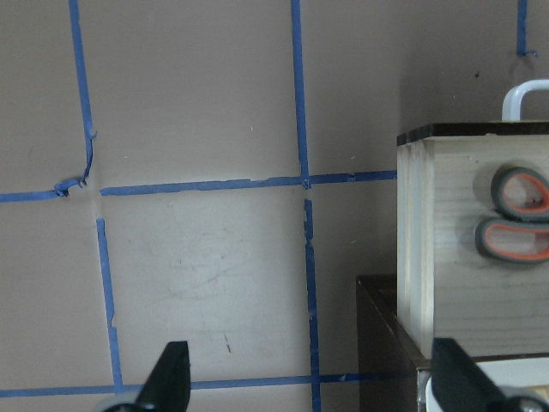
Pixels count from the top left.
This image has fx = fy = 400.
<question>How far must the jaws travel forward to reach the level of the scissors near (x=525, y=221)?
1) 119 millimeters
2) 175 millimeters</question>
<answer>2</answer>
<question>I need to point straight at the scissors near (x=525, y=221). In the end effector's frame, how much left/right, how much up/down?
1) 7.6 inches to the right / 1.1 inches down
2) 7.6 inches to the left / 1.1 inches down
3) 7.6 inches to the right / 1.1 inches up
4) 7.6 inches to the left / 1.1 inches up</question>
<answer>3</answer>
